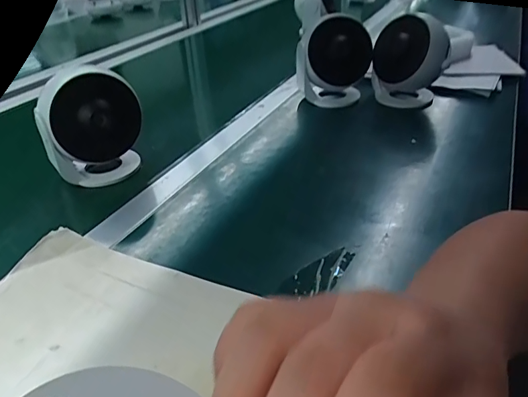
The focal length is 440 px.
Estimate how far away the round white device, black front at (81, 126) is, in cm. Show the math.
Edges: (87, 64), (88, 188)
Physical size ≈ 15.1 cm
Apparent size = √((88 - 87)² + (188 - 64)²) = 124 px
Depth = focal length · physical size / apparent size = 440 · 15.1 / 124 = 53.6 cm
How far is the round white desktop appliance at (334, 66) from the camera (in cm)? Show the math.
Edges: (334, 13), (334, 108)
Physical size ≈ 16.1 cm
Apparent size = 108 - 13 = 95 px
Depth = focal length · physical size / apparent size = 440 · 16.1 / 95 = 74.6 cm
